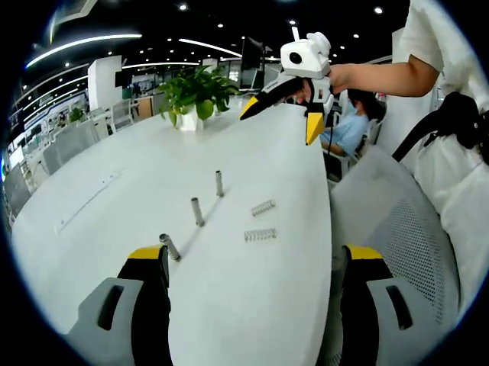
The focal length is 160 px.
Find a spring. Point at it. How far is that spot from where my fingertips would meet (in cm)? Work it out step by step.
Where the fingertips would meet: at (256, 254), depth ~ 11.6 cm
Spring: at (252, 235), depth ~ 25.7 cm
Ahead = object depth - fingertip depth = 25.7 - 11.6 = 14.1 cm
Right of the fingertips ~ -0.3 cm
Down from the fingertips ~ 3.5 cm
Straight-line distance = sqrt(ahead**2 + right**2 + down**2) = sqrt(14.1**2 + (-0.3)**2 + 3.5**2) = 14.5 cm
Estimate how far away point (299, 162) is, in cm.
47.9
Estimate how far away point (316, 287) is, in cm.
18.1
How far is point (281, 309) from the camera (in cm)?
15.6
